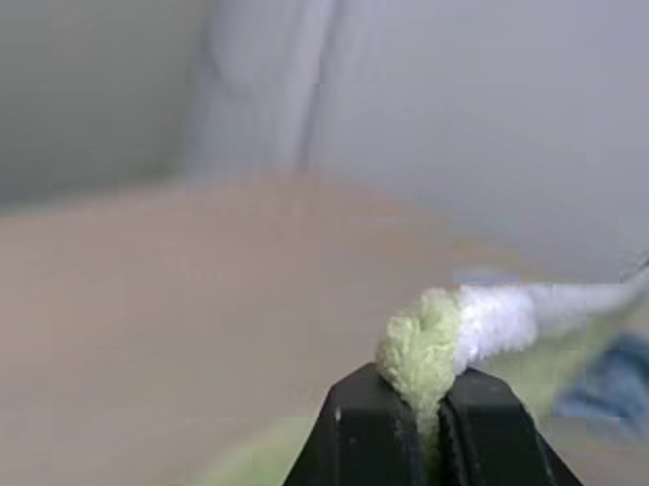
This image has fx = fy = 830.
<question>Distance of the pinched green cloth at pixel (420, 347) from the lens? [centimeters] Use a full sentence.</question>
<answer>The picture puts the pinched green cloth at pixel (420, 347) at a depth of 8.5 cm.</answer>
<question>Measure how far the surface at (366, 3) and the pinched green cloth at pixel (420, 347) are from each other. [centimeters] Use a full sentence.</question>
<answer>Measured in 3D, the distance from the surface at (366, 3) to the pinched green cloth at pixel (420, 347) is 89.9 cm.</answer>
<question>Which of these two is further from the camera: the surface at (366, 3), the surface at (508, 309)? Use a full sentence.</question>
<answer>Between the surface at (366, 3) and the surface at (508, 309), the greater distance from the camera belongs to the surface at (366, 3).</answer>
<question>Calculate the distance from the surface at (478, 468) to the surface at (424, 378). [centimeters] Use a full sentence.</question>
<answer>Measured in 3D, the distance from the surface at (478, 468) to the surface at (424, 378) is 1.4 cm.</answer>
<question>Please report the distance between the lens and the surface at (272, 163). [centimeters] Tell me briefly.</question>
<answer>The depth at the surface at (272, 163) is 100.1 cm.</answer>
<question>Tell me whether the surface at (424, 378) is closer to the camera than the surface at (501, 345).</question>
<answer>yes</answer>
